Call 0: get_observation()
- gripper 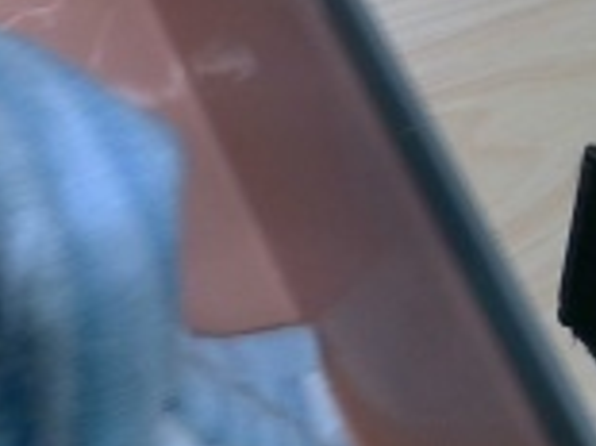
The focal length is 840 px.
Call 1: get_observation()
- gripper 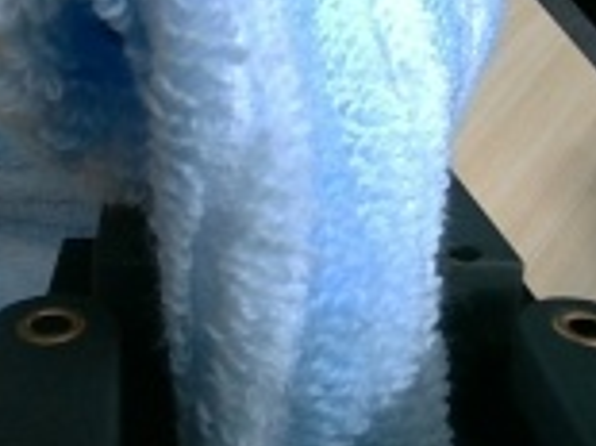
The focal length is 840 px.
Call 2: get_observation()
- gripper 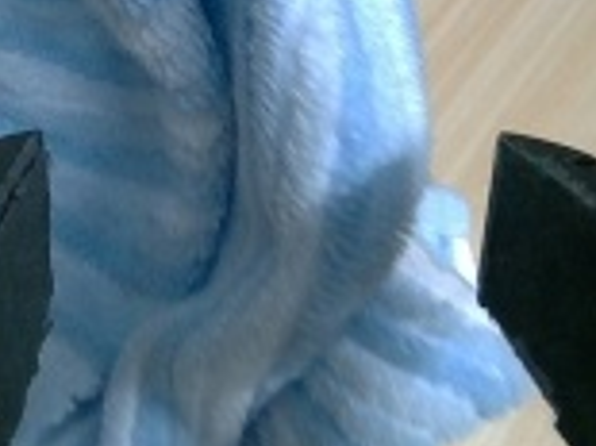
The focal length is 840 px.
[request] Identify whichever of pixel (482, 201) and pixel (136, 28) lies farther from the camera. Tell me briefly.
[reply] Pixel (482, 201) is more distant.
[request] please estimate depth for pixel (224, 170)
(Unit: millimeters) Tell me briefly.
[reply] It's 128 mm away.
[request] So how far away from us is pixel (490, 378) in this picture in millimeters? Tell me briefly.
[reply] 128 mm, roughly.
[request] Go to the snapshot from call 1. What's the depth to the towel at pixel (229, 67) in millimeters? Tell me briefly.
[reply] The camera is 68 mm from the towel at pixel (229, 67).
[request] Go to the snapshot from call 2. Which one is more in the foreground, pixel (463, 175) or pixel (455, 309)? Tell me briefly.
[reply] Pixel (455, 309), by the look of it.
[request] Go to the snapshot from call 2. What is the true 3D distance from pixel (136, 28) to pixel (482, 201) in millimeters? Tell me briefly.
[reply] ~160 mm
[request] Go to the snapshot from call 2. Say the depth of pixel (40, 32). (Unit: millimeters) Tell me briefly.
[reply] Somewhere near 150 mm.
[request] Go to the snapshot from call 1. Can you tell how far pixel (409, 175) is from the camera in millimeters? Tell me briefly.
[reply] That's 73 mm.
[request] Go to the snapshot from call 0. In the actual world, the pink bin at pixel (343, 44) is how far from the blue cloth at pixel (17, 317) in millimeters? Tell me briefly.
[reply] Straight line: 99 mm.
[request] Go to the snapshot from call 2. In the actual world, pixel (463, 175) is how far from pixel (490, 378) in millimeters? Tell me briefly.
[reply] About 136 mm, straight-line.
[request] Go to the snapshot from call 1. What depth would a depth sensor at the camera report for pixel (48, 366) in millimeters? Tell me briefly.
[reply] That's 68 mm.
